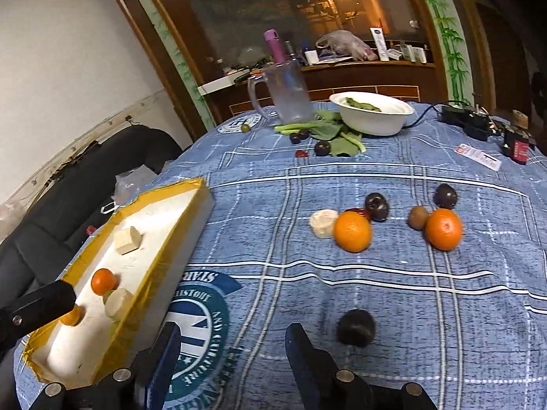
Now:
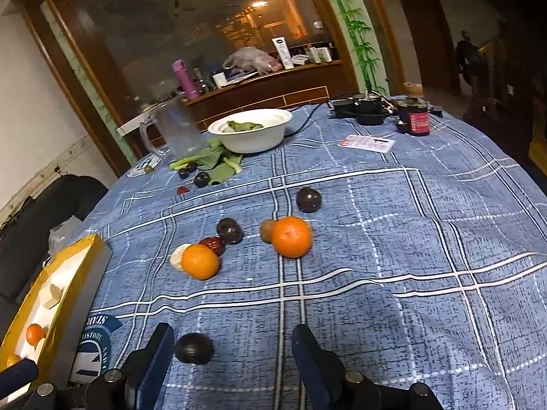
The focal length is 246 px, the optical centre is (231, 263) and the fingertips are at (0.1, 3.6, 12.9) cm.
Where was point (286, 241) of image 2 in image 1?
[446, 232]
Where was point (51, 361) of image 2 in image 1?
[140, 319]
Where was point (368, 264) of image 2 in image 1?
[500, 272]
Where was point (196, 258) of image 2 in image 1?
[356, 227]
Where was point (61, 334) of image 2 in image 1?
[157, 286]
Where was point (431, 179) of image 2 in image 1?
[536, 210]
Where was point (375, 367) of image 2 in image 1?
[506, 366]
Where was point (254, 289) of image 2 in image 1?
[410, 273]
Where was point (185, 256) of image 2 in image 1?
[340, 222]
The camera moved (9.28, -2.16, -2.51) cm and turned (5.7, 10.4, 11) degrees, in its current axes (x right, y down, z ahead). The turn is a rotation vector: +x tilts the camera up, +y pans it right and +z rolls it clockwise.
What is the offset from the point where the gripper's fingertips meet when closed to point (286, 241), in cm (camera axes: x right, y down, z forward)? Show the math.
Match in image 1: (446, 232)
Lens distortion: too large to triangulate
Depth by eye: about 19.7 cm
Right of the camera: about 4.6 cm
Down from the camera: about -1.8 cm
Offset = (right, down, depth) - fingertips = (4.6, -1.8, 19.7) - (0.1, 3.6, 12.9) = (4.5, -5.4, 6.8) cm
Between the fingers? no
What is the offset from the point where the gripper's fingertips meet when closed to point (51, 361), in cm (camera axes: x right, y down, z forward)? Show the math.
Match in image 1: (140, 319)
Lens distortion: too large to triangulate
Depth by eye: about 19.1 cm
Right of the camera: about -18.9 cm
Down from the camera: about 10.3 cm
Offset = (right, down, depth) - fingertips = (-18.9, 10.3, 19.1) - (0.1, 3.6, 12.9) = (-19.0, 6.7, 6.2) cm
Between the fingers? no
